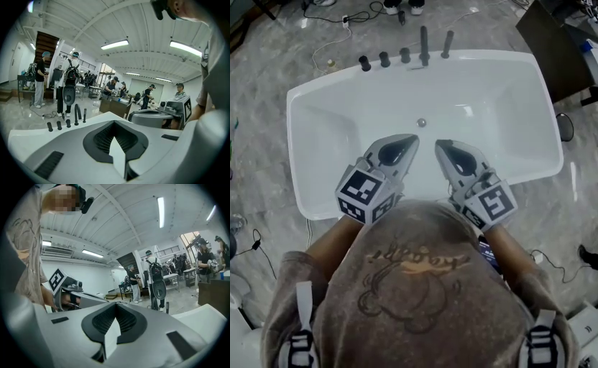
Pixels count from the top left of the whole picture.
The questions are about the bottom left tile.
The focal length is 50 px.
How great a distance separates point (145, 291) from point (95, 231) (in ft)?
11.11

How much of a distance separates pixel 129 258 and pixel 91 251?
7.551ft

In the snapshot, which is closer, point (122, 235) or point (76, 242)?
point (76, 242)

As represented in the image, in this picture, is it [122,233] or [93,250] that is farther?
[93,250]

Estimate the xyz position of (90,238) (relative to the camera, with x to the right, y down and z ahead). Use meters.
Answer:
(-0.830, -1.223, 1.520)

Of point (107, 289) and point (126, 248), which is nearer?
point (126, 248)

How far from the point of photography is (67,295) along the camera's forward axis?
0.342 ft

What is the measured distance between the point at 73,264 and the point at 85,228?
2.11 m

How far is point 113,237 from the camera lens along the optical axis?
167.7cm

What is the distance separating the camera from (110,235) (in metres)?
1.60

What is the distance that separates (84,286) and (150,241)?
164.07 inches

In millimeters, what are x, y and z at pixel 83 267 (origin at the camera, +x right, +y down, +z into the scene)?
(-1879, -491, 2939)

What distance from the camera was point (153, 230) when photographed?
4.669 feet

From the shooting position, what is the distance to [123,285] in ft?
8.81

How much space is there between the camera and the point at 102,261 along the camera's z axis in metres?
3.52

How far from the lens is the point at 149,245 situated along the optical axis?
2337 mm

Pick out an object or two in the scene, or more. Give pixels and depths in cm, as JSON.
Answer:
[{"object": "walls", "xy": [86, 275], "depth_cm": 303.5}]

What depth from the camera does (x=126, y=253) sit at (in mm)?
2868
